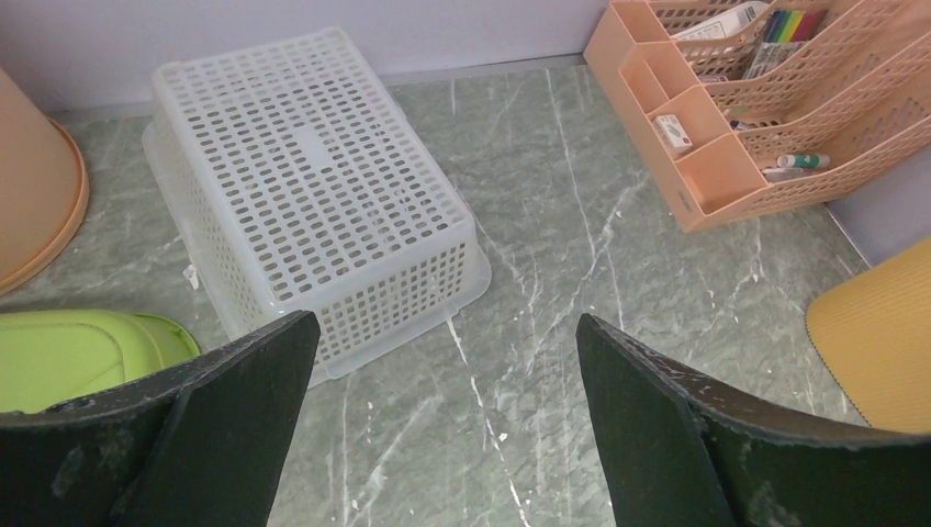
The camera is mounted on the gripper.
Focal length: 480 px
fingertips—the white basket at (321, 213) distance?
about 0.283 meters

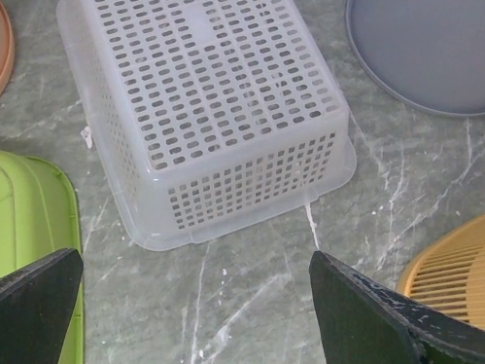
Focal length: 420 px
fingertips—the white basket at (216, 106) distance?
about 0.247 meters

